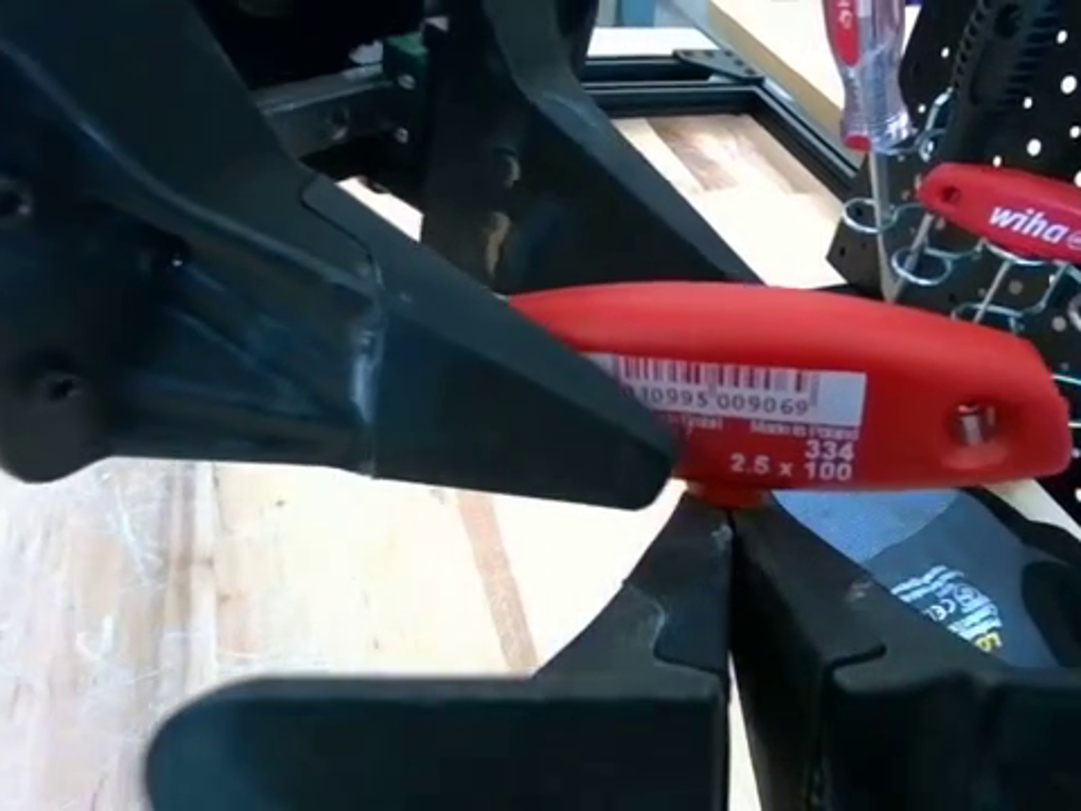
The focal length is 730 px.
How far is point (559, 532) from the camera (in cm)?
29.3
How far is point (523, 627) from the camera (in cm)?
26.2
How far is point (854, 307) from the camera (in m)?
0.09
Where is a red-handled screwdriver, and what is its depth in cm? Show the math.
Position in the image: (926, 406)
Opposite edges: (790, 289), (790, 487)
Size in pixels = 487 − 289 = 198 px
True size ≈ 2.5 cm
Distance from the camera = focal length × true size ÷ size in pixels = 730 × 2.5 ÷ 198 = 9.2 cm
